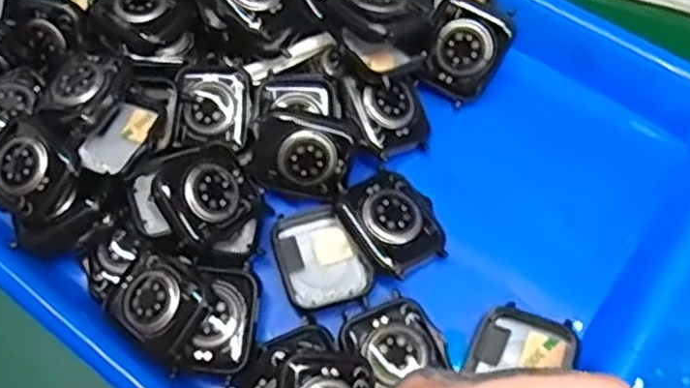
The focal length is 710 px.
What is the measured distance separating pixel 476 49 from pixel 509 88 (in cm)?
2.5

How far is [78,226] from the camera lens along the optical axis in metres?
0.297

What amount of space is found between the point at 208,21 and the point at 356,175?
10.2 centimetres

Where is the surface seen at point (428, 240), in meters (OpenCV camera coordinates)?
(0.034, 0.019, 0.304)

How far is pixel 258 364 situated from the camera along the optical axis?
28.1 cm

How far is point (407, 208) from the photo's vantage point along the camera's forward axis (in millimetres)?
306

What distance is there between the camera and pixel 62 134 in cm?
30.5

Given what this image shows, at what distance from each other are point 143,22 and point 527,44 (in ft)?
0.576

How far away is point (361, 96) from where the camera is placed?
319mm

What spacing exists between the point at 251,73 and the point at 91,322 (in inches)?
5.25

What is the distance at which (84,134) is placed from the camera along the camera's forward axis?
0.303 m

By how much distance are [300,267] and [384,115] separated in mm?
77

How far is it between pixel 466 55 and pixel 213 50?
11.8cm

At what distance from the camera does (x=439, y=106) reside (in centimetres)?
33.6

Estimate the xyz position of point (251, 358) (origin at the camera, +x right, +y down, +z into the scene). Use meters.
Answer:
(-0.038, 0.065, 0.284)

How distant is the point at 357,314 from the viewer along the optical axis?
298 mm

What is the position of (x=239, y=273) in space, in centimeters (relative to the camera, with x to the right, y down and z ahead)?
(-4.4, 3.3, 29.5)

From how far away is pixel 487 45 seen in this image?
0.325m
